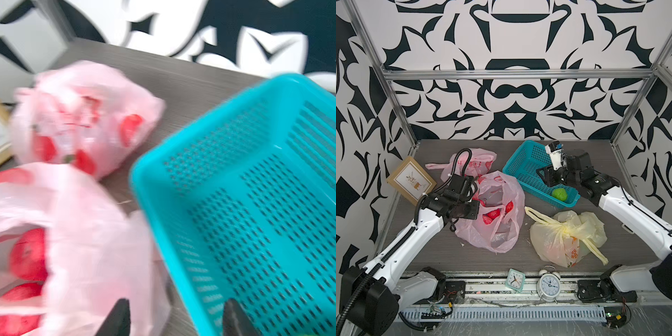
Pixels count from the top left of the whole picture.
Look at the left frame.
Prompt: Which direction, left or right, aligns the end effector with the teal basket @ (329, 217)? Tell me briefly.
Response: Hmm, right.

Prompt: What's the approach-axis offset to the teal basket @ (329, 217) from the fingertips? Answer in a sentence.
Response: It's 7.8 inches.

